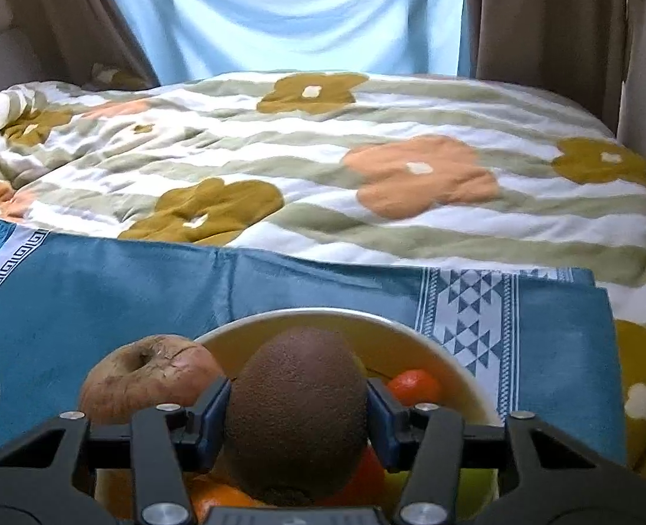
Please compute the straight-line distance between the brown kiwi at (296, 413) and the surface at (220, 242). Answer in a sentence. The distance separating the brown kiwi at (296, 413) and the surface at (220, 242) is roughly 58.2 cm.
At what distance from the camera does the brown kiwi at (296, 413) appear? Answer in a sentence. In camera coordinates, the brown kiwi at (296, 413) has a depth of 10.7 cm.
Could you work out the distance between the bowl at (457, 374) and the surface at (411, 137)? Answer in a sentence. The Euclidean distance from the bowl at (457, 374) to the surface at (411, 137) measures 72.3 cm.
